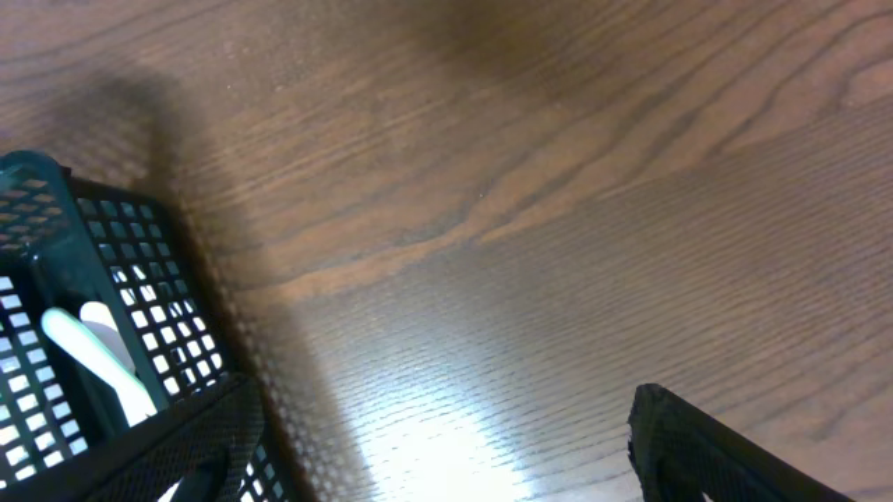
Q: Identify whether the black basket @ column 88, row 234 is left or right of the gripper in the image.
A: left
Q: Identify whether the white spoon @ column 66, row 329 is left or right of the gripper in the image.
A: left
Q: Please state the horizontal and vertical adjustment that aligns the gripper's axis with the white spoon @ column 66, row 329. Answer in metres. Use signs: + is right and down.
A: -0.234, 0.090
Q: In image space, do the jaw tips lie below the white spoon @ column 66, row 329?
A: yes
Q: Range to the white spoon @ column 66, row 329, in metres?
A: 0.277
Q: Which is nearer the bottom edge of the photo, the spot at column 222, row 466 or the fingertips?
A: the spot at column 222, row 466
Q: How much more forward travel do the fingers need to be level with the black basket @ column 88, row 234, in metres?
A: 0.115
